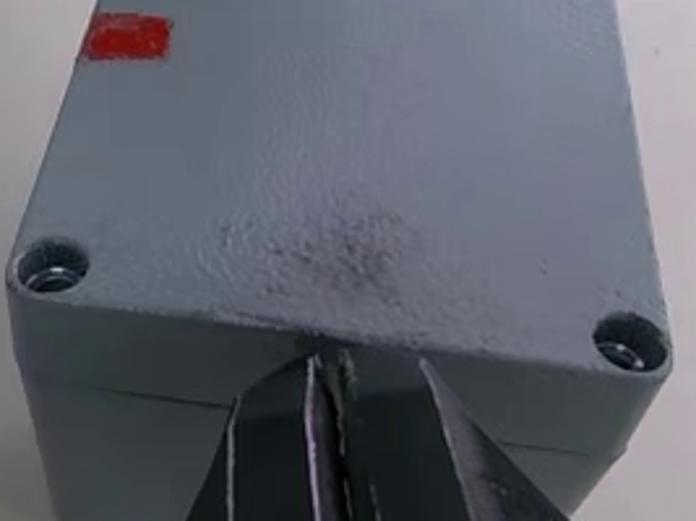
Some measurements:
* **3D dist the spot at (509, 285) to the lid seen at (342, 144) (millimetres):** 26
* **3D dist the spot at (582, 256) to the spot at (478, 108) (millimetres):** 25
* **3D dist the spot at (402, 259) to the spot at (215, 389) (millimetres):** 24
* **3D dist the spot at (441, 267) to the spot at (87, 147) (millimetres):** 41
